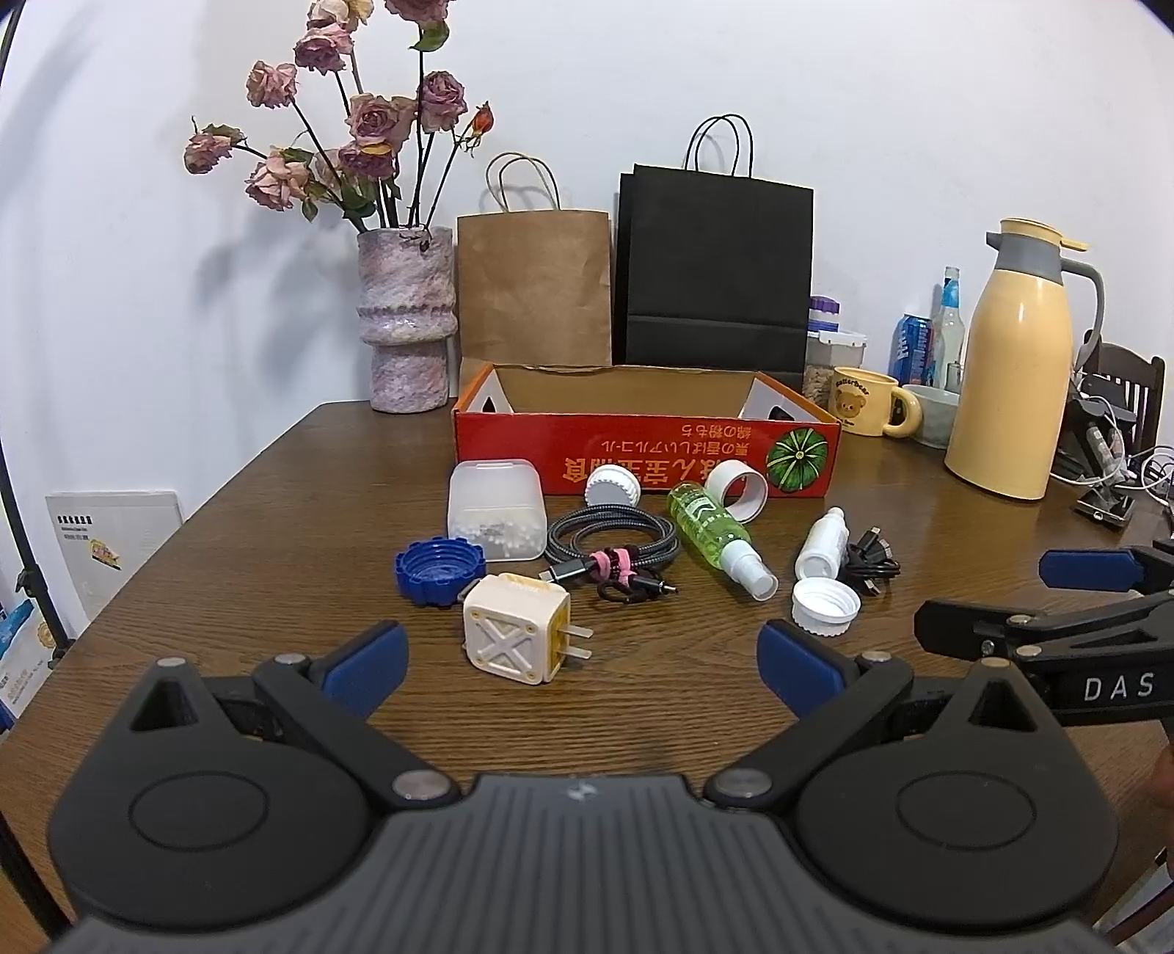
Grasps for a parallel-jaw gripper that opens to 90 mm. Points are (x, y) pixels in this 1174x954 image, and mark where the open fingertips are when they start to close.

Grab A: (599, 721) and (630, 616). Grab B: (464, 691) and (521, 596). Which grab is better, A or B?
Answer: B

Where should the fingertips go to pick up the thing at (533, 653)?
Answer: [[450, 634], [613, 680]]

